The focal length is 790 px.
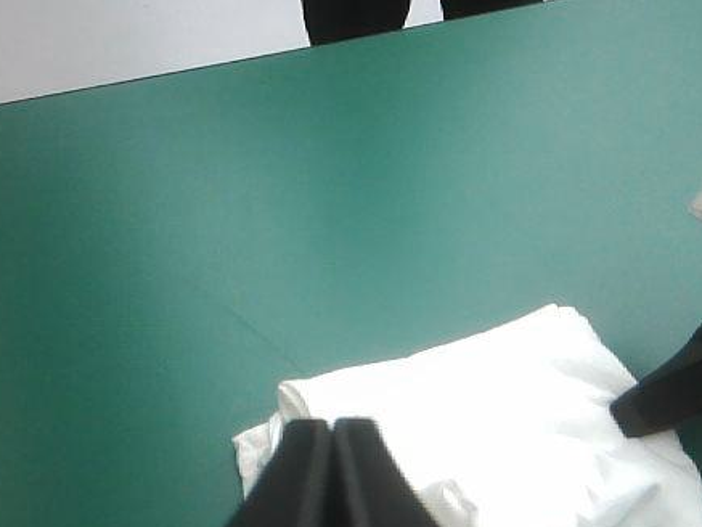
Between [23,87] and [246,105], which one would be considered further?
[23,87]

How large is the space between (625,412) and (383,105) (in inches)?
12.45

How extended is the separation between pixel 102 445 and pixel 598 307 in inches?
13.20

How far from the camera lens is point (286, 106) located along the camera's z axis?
25.82 inches

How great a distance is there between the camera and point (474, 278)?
55.7 centimetres

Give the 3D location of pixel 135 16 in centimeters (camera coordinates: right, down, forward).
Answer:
(-55.3, -63.5, 203.9)

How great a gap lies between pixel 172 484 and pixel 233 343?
10.0 cm

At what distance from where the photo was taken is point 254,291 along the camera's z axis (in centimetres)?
54.8

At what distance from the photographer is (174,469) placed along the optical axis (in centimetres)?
47.3

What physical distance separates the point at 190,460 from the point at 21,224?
0.23 metres

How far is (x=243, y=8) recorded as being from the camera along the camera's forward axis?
6.785 feet

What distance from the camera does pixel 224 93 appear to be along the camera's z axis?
0.66m

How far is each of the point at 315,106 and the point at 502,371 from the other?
0.28 m

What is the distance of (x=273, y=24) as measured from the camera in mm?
2040

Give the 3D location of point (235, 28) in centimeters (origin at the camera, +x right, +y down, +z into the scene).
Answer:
(-29.6, -60.2, 202.8)

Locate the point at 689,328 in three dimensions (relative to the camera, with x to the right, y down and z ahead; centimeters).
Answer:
(22.4, 4.3, 53.5)

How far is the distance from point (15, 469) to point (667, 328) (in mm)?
421

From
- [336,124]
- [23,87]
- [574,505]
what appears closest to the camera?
[574,505]

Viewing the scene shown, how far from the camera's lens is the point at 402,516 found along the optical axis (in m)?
0.09

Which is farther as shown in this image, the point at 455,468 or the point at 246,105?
the point at 246,105

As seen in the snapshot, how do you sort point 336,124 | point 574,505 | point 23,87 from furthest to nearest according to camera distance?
point 23,87 → point 336,124 → point 574,505

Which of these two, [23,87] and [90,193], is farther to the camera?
[23,87]

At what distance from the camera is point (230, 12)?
6.767 ft
